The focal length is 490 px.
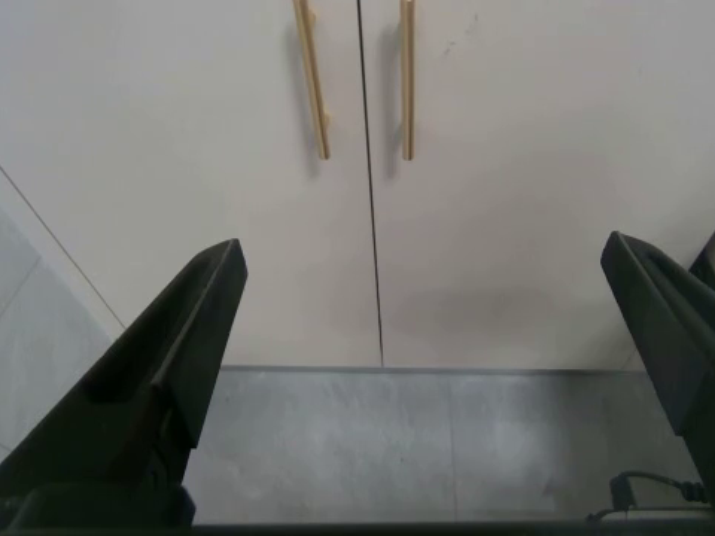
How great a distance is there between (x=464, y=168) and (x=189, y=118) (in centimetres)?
27.2

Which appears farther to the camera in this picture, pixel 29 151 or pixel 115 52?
pixel 29 151

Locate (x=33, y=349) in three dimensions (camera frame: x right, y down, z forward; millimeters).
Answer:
(-414, 104, 649)

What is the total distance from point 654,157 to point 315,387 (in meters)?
0.67

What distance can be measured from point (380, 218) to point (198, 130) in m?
0.21

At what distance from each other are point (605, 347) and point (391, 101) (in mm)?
528

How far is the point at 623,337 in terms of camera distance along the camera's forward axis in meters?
0.70

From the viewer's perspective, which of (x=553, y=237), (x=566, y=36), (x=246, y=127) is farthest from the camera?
(x=553, y=237)

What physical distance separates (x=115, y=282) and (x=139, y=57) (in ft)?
1.17

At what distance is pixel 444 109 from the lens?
45.2 cm

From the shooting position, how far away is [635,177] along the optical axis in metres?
0.49

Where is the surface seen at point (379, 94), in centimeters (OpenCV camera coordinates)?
(2.0, -15.9, 44.6)

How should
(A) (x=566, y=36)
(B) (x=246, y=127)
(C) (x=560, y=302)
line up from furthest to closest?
1. (C) (x=560, y=302)
2. (B) (x=246, y=127)
3. (A) (x=566, y=36)

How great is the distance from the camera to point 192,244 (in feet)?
2.02

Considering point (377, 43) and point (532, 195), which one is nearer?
point (377, 43)

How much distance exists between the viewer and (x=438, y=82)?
43.5 centimetres

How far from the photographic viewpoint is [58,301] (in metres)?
0.69

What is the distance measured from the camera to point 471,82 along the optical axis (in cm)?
43.2

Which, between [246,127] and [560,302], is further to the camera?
[560,302]

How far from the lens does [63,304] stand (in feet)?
2.30

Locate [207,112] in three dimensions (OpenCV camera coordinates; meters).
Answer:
(-0.140, -0.147, 0.470)

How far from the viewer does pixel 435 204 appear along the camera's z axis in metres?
0.53

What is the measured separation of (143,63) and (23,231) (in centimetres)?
32.5
